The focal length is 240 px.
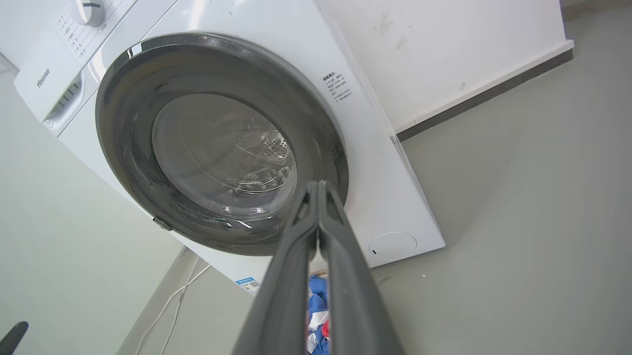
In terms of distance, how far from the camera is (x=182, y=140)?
0.504 m

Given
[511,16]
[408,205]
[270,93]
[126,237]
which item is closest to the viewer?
[270,93]

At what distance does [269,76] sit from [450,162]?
28.59 inches

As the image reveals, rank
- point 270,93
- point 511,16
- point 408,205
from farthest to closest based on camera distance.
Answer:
point 511,16 → point 408,205 → point 270,93

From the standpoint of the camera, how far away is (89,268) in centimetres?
100.2

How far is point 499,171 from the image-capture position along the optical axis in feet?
2.274

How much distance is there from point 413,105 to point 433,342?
0.826 m

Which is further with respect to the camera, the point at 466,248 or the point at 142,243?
the point at 142,243

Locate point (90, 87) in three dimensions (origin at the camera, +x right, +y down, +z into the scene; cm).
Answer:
(-40.7, -15.8, 42.9)

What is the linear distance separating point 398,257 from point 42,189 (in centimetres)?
139.2

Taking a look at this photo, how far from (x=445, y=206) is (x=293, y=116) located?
1.863 feet

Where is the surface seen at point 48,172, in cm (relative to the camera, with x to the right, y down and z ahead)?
(-114.1, -0.8, 99.7)

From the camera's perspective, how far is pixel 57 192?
1001 mm

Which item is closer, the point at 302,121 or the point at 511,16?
the point at 302,121

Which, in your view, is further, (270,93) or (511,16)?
(511,16)

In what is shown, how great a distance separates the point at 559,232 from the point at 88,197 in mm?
1684

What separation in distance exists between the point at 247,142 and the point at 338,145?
213mm

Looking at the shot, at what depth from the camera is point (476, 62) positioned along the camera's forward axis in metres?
0.889

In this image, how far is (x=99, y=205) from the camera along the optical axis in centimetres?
112.6

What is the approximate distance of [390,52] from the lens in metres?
0.897

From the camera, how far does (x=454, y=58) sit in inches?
34.97

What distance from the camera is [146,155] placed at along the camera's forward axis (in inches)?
19.53

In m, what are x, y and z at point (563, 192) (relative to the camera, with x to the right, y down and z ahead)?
(0.589, 0.042, 0.551)
